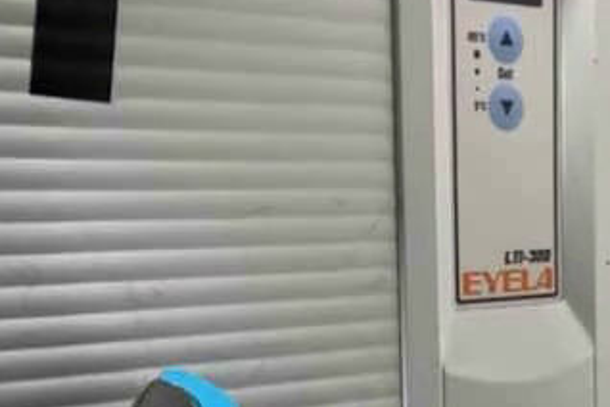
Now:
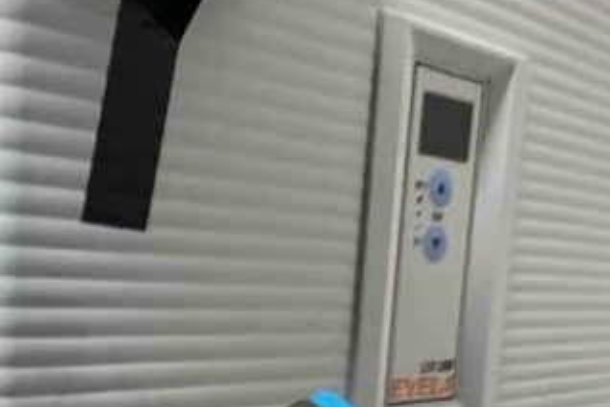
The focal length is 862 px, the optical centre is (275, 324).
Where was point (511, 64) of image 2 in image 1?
out of view
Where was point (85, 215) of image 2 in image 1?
[34, 87]
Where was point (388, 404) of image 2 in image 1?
[461, 301]
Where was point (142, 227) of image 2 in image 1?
[107, 99]
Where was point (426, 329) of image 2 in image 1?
[506, 210]
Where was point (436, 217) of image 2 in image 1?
[504, 75]
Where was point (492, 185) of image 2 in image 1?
[579, 31]
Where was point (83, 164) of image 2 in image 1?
[25, 29]
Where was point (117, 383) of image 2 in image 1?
[98, 273]
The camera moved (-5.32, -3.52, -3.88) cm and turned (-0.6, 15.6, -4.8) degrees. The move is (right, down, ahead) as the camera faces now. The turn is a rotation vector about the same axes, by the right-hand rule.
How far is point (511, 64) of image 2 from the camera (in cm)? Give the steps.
Same point in image 1: out of view, so can't triangulate
Depth ≈ 30.9 cm
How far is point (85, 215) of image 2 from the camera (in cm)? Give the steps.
Same point in image 1: (34, 87)
Lens distortion: small
Without the rotation = (34, 87) rotated by (0.6, -15.6, 4.8) degrees = (-223, 15)
Shift in x = -223 − 85 = -308 px
Pixels from centre = -223 − 275 = -498 px
Depth = (focal length × move right − pixels from centre × move ahead) ÷ shift = (862 × (-5.32) − (-498) × (-3.88)) ÷ (-308) = (-4585.84 − 1932.24) ÷ (-308) = -6518.08 ÷ (-308) = 21.2 cm
